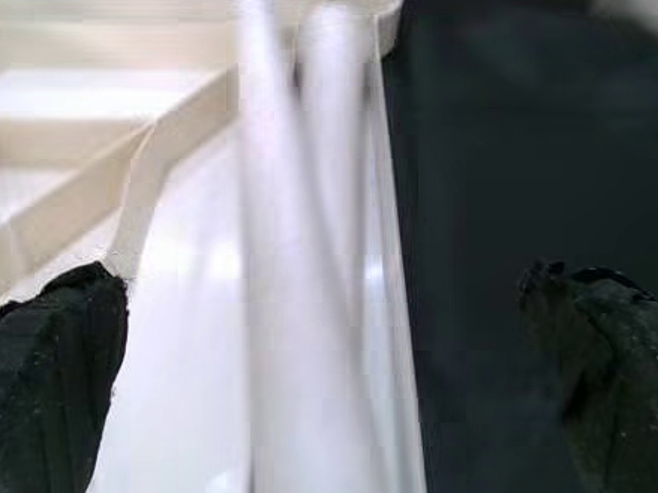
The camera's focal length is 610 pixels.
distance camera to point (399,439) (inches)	9
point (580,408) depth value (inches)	4
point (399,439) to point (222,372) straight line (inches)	3
